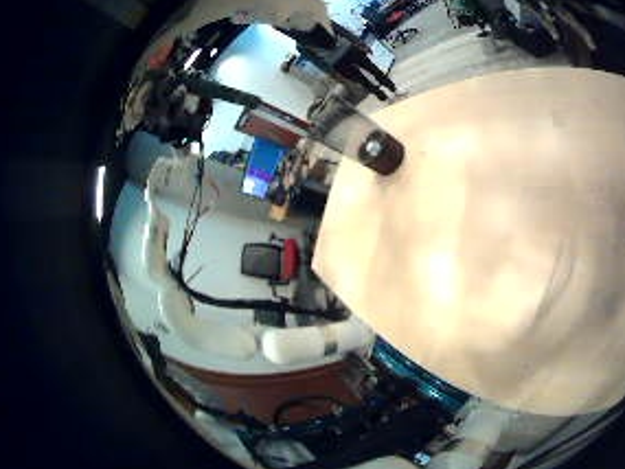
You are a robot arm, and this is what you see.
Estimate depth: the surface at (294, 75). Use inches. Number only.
114.5
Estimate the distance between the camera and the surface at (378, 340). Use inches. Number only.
17.4
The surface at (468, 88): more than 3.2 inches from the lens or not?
Yes.
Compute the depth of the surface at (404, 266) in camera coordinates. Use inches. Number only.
13.3
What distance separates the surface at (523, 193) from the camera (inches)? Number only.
4.1
